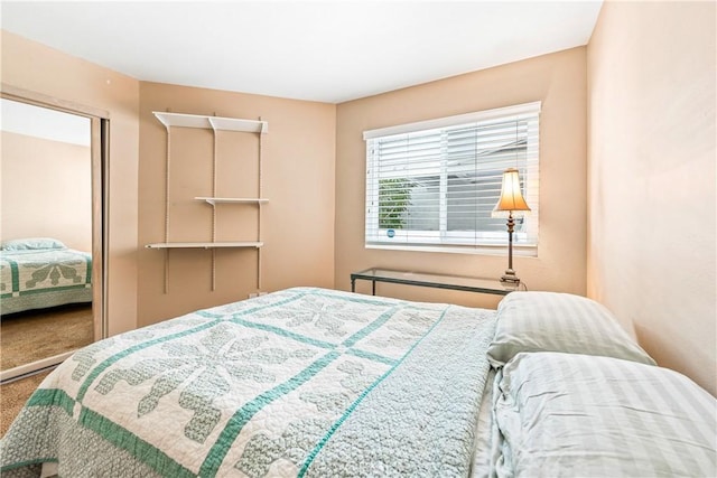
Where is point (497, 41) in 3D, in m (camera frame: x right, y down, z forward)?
(0.97, -1.37, 2.13)

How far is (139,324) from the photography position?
288 cm

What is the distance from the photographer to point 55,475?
103 centimetres

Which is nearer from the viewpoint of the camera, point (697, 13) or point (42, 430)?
point (697, 13)

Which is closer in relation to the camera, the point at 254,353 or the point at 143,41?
the point at 254,353

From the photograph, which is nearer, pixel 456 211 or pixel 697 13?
pixel 697 13

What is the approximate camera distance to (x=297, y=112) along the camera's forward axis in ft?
10.4

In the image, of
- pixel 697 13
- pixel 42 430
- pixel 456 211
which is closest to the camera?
pixel 697 13

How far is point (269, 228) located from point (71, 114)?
1.77 m

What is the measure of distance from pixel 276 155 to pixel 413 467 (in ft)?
9.78

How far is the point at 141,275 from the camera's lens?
9.43ft

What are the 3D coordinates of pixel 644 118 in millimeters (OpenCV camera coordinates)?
(1083, -458, 1160)

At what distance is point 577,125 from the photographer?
7.12 ft

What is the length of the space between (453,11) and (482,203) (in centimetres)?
137

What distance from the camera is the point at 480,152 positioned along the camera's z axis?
2.55m

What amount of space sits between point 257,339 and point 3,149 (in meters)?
2.49

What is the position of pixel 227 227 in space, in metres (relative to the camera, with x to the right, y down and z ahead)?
(-1.28, -0.11, 3.01)

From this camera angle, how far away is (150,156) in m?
2.84

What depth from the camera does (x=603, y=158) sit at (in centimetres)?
174

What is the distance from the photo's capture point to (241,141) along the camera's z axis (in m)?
3.01

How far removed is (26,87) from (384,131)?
2.73m

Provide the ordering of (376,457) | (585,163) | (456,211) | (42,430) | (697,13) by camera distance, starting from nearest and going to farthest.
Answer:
(376,457), (697,13), (42,430), (585,163), (456,211)

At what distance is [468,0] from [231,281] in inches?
114
